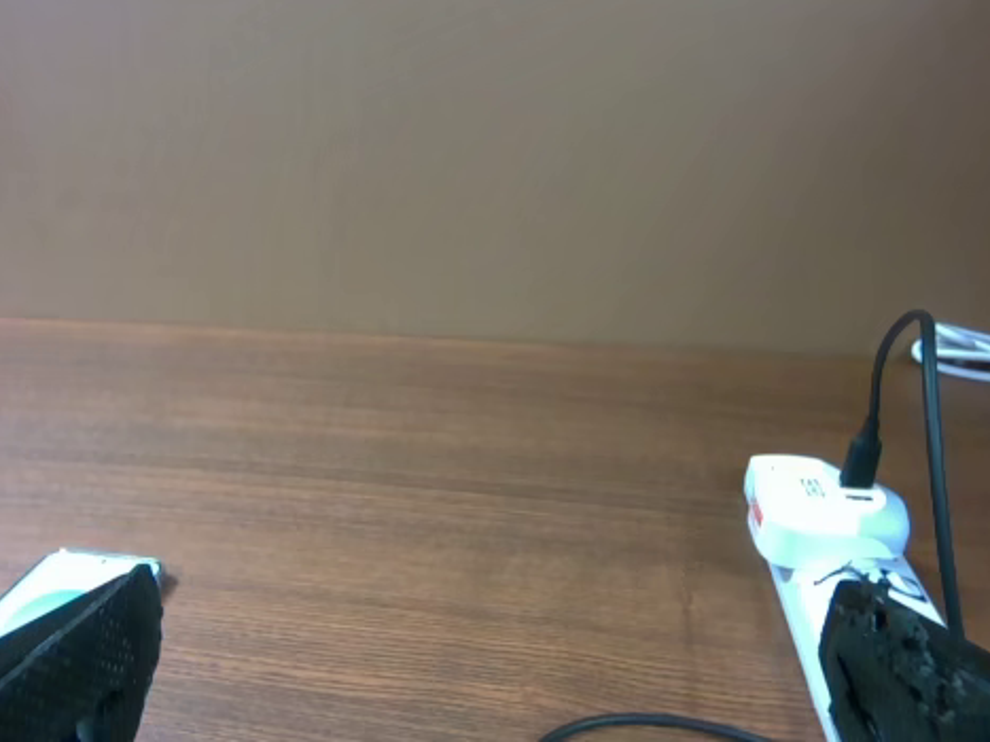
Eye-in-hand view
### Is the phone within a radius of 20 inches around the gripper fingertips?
Yes.

